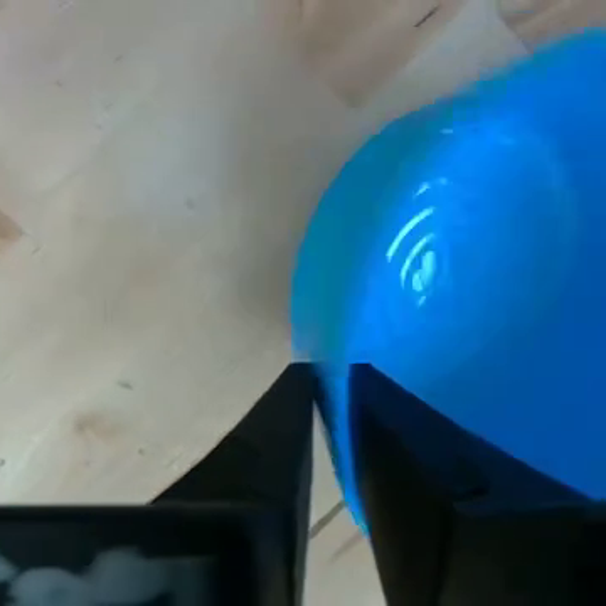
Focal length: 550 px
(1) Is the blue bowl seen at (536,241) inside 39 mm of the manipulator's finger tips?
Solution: No.
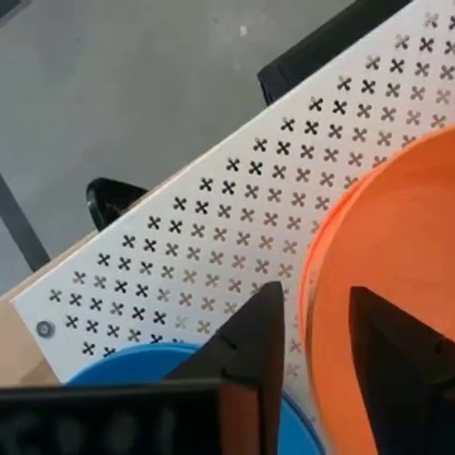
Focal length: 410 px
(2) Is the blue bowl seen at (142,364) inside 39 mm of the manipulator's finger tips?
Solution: No.
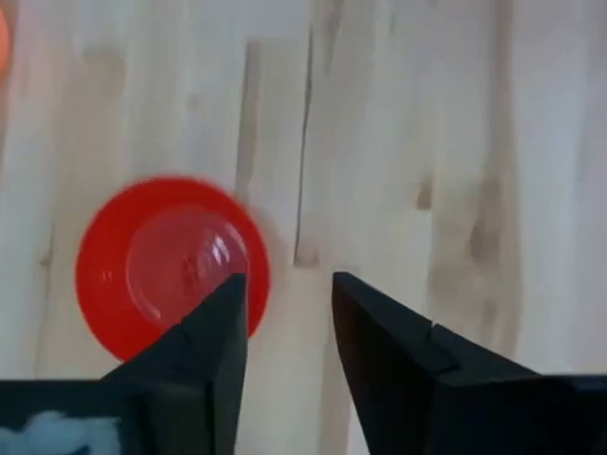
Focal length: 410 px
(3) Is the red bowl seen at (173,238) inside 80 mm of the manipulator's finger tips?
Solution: No.
